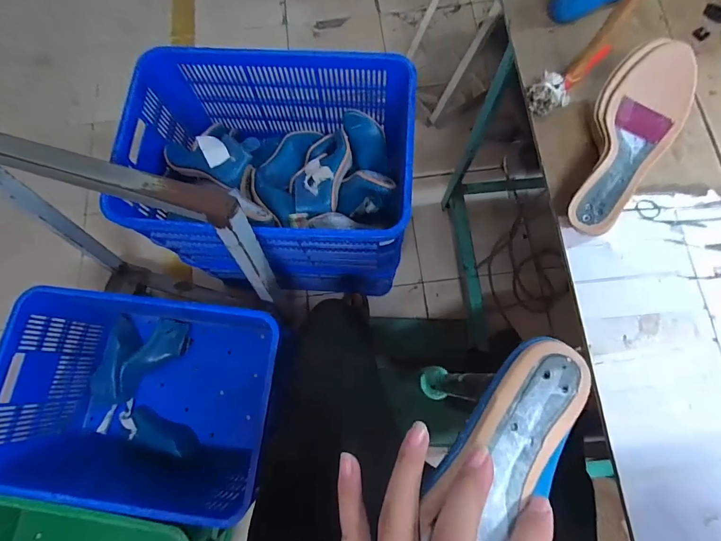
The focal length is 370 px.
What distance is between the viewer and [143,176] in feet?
1.857

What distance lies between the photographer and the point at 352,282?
108.7cm

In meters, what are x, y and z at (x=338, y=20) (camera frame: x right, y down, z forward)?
(-0.101, -1.129, 1.658)

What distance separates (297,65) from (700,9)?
30.07 inches

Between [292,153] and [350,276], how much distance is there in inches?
14.93

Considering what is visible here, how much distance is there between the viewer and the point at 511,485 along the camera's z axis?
0.218 metres

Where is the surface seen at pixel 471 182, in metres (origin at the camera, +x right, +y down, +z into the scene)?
(0.381, -0.301, 1.264)

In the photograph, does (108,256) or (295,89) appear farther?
(108,256)

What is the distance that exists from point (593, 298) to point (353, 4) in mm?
1783

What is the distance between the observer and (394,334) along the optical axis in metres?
1.274

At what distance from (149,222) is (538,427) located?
2.621 ft

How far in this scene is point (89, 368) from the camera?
1.111 meters

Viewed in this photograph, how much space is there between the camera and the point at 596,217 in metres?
0.465

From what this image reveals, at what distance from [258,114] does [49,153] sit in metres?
0.572

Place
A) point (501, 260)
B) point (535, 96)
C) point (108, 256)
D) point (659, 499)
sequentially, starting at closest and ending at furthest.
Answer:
point (659, 499), point (535, 96), point (108, 256), point (501, 260)

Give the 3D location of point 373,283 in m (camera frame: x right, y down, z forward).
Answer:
(0.038, 0.037, 1.047)

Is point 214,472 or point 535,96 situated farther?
point 214,472

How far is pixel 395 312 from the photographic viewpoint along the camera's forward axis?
1.274 meters

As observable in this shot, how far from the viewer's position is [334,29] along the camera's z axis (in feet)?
5.412

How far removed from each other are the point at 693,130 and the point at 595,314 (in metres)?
0.339

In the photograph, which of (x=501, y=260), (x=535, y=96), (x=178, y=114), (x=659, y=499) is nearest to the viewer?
(x=659, y=499)

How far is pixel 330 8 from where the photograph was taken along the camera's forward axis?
1.694m

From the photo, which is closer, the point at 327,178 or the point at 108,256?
the point at 327,178
